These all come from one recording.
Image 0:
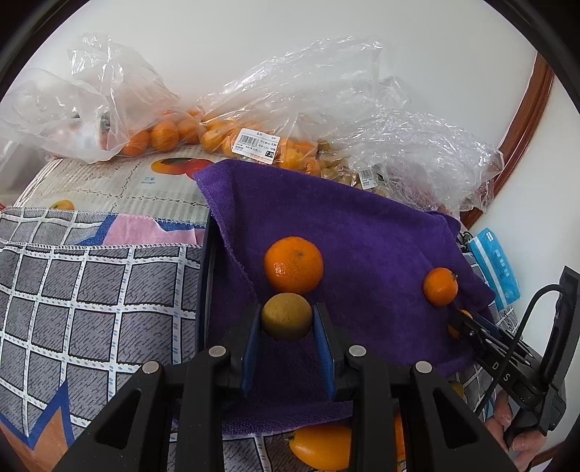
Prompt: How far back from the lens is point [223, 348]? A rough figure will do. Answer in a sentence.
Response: I'd say 8 centimetres.

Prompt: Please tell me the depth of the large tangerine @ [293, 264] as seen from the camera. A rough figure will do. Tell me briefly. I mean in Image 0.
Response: Approximately 14 centimetres.

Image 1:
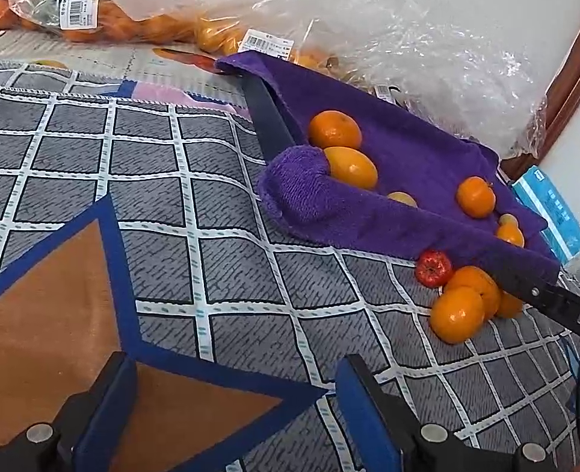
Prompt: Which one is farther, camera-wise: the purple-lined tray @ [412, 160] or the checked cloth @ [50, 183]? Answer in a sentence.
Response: That would be the purple-lined tray.

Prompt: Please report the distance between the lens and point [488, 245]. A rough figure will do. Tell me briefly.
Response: Estimated at 25 centimetres.

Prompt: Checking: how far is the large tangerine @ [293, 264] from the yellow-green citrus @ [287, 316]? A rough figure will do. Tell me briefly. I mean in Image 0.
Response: 5 centimetres or so.

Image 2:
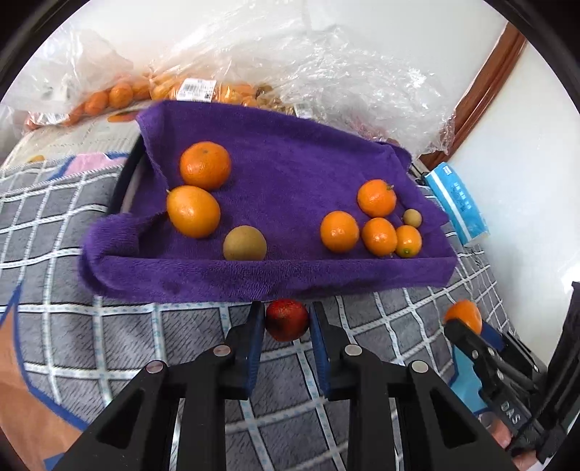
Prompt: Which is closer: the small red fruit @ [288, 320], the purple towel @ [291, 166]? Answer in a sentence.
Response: The closer one is the small red fruit.

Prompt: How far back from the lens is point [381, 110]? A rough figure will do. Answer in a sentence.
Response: It's about 27 centimetres away.

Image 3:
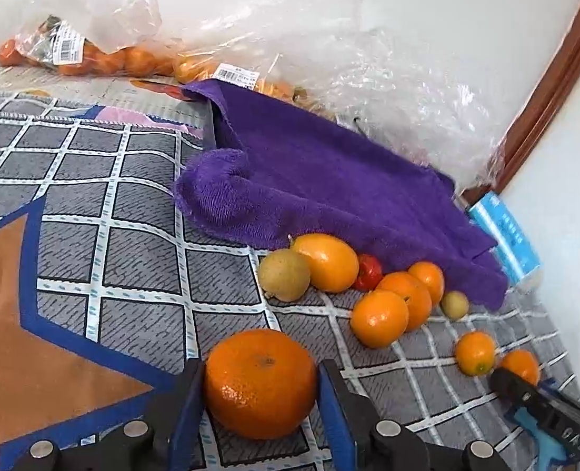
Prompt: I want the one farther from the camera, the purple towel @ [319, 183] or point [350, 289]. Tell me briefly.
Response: Probably the purple towel @ [319, 183].

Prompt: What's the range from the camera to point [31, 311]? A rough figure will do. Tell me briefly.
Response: 9 centimetres or so.

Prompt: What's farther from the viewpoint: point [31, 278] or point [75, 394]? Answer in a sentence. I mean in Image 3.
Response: I think point [31, 278].

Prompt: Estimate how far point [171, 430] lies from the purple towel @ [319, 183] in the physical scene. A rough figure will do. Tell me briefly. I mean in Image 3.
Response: About 25 centimetres, straight-line.

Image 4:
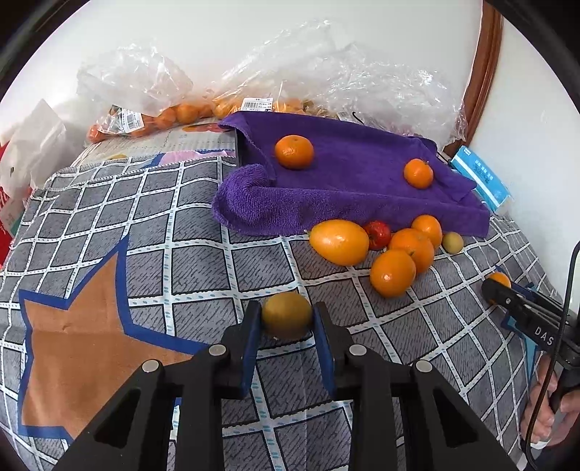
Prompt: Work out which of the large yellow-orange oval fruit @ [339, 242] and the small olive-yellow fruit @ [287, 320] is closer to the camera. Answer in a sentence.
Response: That's the small olive-yellow fruit.

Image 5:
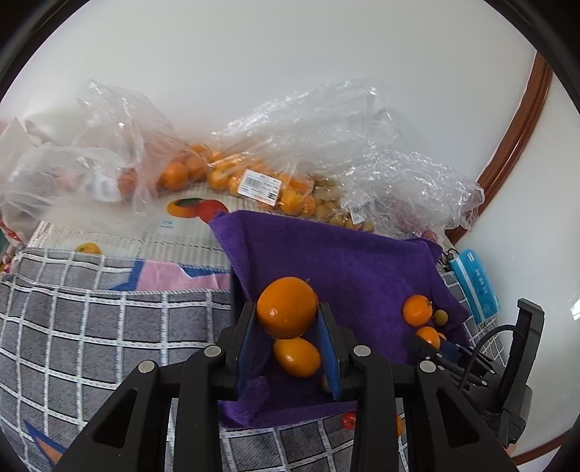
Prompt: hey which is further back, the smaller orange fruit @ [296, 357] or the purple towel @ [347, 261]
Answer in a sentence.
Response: The purple towel is the farther one.

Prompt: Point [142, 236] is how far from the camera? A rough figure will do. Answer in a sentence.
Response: Point [142, 236] sits about 21 centimetres away.

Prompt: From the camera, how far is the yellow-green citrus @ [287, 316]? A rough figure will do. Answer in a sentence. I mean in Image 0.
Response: That's 10 centimetres.

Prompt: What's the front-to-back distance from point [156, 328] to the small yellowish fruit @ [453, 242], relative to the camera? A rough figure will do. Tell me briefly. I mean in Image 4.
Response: Around 8 centimetres deeper.

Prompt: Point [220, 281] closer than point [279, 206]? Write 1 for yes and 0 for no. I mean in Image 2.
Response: 1

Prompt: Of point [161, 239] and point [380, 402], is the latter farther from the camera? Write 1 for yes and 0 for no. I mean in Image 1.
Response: 0

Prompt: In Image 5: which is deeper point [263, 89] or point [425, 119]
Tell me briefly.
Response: Point [425, 119].

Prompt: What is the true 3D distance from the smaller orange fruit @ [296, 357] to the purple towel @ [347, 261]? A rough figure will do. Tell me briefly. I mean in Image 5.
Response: Approximately 17 centimetres.

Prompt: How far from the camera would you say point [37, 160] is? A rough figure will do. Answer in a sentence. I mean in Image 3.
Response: I'd say 15 centimetres.

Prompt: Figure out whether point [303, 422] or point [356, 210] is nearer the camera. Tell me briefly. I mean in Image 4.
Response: Point [303, 422], by the look of it.

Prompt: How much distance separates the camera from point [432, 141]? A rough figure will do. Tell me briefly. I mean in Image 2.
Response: Close to 39 centimetres.

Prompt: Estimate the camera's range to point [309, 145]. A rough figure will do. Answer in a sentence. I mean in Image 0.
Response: The camera is 27 centimetres from point [309, 145].

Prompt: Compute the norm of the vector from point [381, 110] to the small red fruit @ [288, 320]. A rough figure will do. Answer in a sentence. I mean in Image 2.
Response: I get 33 centimetres.

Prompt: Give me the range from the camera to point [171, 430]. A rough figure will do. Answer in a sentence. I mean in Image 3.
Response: It's about 7 centimetres away.

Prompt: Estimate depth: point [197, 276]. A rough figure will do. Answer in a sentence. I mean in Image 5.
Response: The depth is 21 centimetres.

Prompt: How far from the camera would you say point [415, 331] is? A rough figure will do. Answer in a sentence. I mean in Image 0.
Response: That's 17 centimetres.

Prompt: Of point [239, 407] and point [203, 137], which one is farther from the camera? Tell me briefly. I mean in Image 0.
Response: Point [203, 137], I'd say.

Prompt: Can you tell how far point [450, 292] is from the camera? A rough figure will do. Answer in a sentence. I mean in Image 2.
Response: The camera is 22 centimetres from point [450, 292].

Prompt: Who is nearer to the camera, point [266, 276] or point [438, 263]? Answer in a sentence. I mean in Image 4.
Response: Point [266, 276] is closest.

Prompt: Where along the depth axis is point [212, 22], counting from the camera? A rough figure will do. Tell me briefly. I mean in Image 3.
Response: Roughly 36 centimetres from the viewpoint.

